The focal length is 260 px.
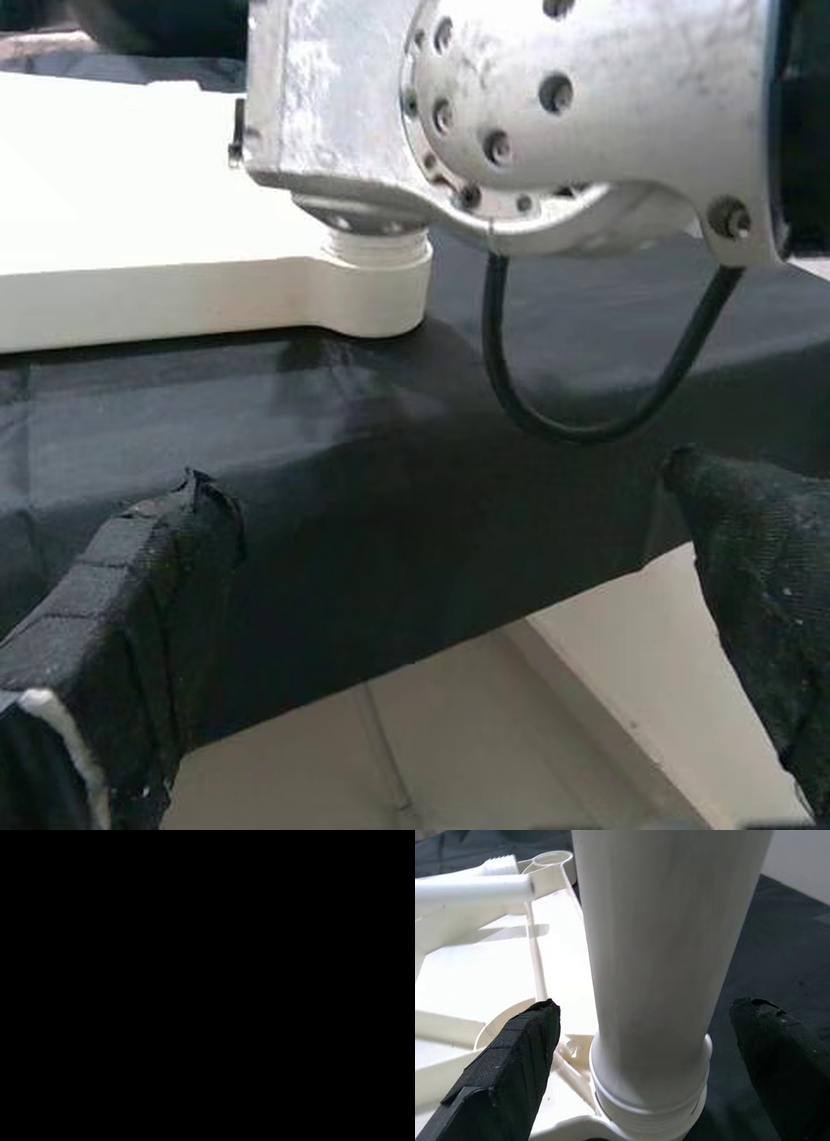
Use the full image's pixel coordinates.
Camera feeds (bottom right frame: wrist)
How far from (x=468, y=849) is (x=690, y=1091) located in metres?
0.581

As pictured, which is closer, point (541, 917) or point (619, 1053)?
point (619, 1053)

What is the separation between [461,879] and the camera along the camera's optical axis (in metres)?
0.251

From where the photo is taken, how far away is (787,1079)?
70mm

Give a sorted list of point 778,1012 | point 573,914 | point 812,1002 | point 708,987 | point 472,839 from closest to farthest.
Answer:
point 708,987 → point 778,1012 → point 812,1002 → point 573,914 → point 472,839

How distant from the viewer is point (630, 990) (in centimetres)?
6.1

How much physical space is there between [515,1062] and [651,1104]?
0.154ft

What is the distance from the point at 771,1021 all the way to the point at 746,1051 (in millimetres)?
16

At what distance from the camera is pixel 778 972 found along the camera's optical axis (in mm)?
203

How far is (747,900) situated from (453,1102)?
7.2 cm

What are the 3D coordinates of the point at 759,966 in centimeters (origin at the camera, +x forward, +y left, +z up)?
(20.9, -10.9, 1.3)

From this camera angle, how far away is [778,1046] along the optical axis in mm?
73

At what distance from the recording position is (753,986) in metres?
0.192

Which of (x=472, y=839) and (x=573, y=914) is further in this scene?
(x=472, y=839)

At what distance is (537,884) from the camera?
29.9 centimetres

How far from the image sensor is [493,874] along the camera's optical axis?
290mm

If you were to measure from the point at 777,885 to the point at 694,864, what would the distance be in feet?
1.129

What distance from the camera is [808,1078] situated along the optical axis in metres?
0.064

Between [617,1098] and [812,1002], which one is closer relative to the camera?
[617,1098]

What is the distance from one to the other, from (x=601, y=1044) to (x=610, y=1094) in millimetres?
21

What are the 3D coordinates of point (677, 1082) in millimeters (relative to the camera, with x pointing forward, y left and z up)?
(86, -18, -33)

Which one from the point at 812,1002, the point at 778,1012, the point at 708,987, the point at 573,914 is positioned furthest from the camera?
the point at 573,914

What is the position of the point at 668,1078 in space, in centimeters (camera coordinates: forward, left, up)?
(8.4, -1.5, -3.1)
